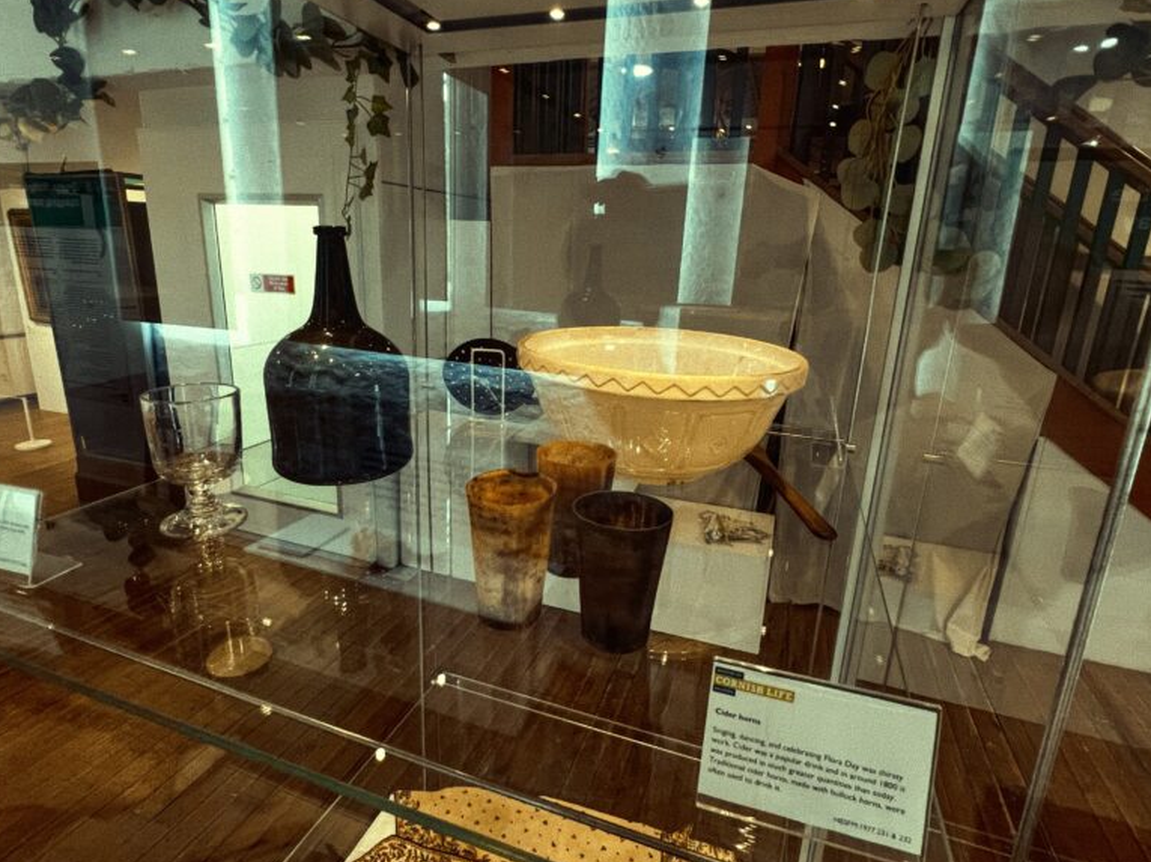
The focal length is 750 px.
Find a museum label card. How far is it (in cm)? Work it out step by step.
Pixel: (820, 752)
Endpoints: (706, 716), (929, 790)
Apparent size = sqrt((929 - 706)**2 + (790 - 716)**2) = 235 px
True size ~ 14.5 cm
Depth = focal length * true size / apparent size = 750 * 14.5 / 235 = 46.3 cm
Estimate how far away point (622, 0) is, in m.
0.61
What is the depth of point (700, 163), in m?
0.64
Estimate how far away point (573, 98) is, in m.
0.66
